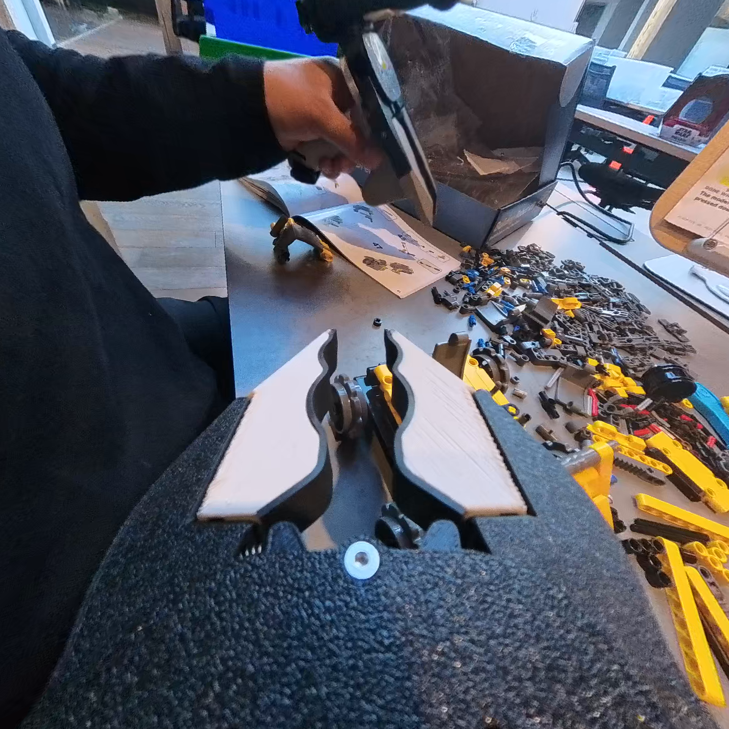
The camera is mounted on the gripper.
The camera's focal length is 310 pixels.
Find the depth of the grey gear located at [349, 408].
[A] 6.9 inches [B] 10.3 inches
A
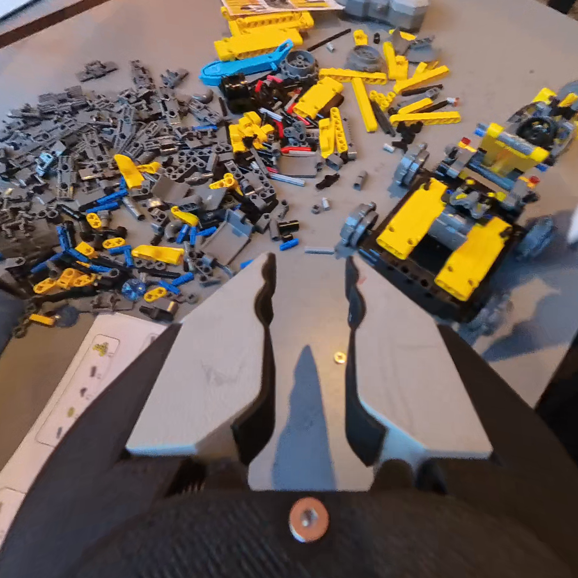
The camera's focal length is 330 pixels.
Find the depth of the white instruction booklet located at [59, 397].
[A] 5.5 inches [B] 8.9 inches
B
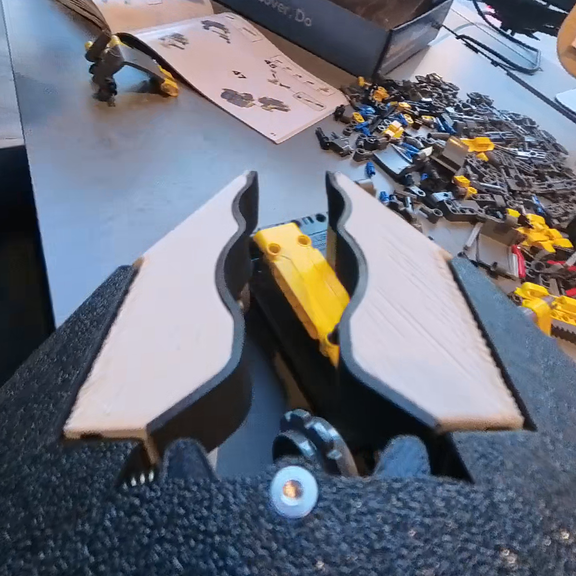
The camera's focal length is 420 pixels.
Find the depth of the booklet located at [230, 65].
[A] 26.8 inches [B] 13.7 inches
B
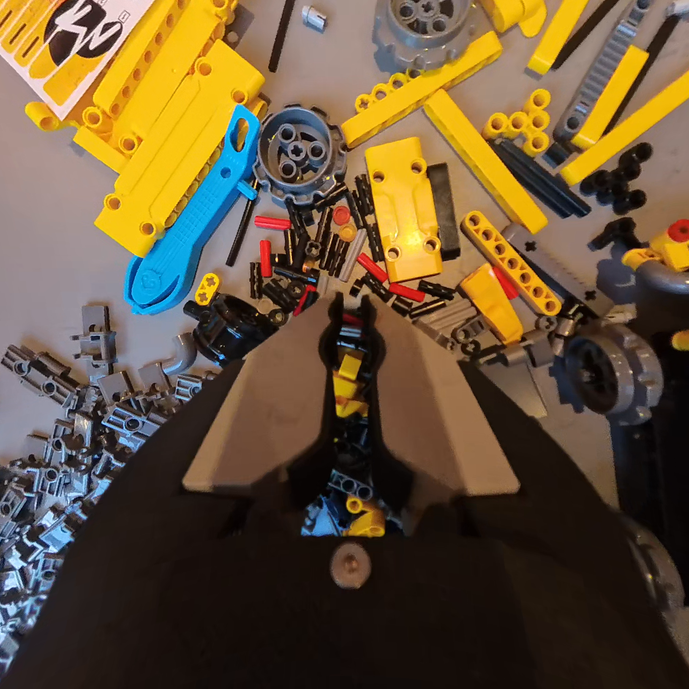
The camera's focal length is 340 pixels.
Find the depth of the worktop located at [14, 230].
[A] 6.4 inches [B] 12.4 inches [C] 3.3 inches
A
